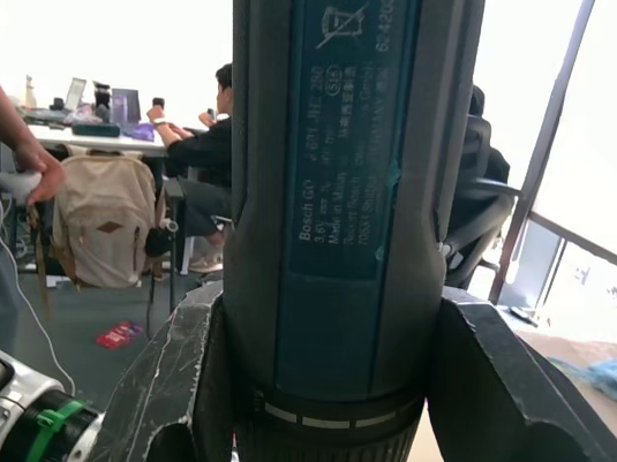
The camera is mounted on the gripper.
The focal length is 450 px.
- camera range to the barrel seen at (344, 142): 61 millimeters
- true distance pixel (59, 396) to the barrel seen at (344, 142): 289 millimeters
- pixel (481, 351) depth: 66 millimeters
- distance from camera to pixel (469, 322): 71 millimeters
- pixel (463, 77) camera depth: 64 millimeters
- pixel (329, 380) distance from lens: 72 millimeters
